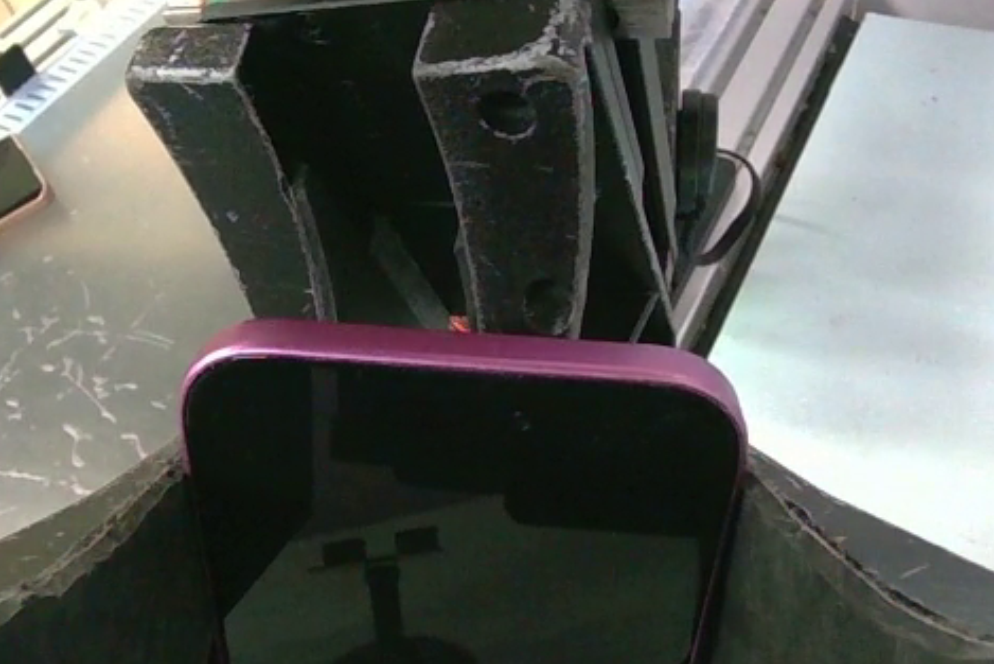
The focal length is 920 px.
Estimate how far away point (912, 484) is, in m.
0.359
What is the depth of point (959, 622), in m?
0.069
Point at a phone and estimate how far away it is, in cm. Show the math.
Position in the image: (463, 488)
Endpoints: (213, 579), (717, 579)
Size in pixels = 717 - 213 = 504 px
Real size ≈ 6.6 cm
Depth = focal length * real size / size in pixels = 920 * 6.6 / 504 = 12.0 cm
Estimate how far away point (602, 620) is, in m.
0.120
